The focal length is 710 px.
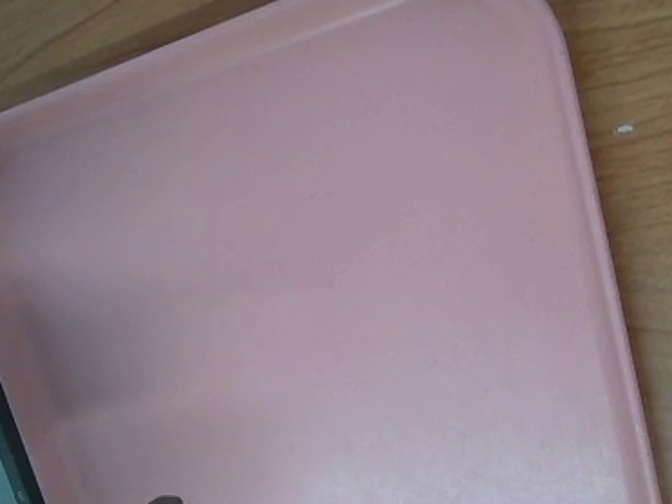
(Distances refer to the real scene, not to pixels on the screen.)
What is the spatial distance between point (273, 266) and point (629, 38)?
12.0 centimetres

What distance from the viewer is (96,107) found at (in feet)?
0.773

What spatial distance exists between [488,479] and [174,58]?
0.516ft

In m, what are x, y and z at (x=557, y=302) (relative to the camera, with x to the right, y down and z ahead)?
(0.060, 0.014, 0.189)

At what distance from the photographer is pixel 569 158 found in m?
0.180

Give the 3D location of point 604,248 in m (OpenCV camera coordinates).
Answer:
(0.066, -0.001, 0.171)

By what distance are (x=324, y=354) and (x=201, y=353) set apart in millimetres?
46

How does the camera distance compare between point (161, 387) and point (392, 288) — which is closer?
point (392, 288)

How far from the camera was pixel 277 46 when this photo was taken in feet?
0.675

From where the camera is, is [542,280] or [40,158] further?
[40,158]

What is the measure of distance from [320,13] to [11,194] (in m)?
0.136

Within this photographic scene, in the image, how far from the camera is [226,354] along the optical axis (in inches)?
9.38

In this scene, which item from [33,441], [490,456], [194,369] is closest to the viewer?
[490,456]

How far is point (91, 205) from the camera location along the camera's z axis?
9.76 inches

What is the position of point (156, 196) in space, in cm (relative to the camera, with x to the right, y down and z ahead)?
(-5.8, -1.8, 23.7)

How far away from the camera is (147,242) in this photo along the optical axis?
242 millimetres

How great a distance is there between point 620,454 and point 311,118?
0.130m

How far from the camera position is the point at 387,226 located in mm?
206

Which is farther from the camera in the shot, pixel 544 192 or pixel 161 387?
pixel 161 387

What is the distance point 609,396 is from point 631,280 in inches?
1.29

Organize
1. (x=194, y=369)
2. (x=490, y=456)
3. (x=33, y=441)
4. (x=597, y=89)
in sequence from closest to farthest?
(x=597, y=89) < (x=490, y=456) < (x=194, y=369) < (x=33, y=441)

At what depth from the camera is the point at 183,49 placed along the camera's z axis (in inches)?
8.33

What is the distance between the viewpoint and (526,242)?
0.622 ft
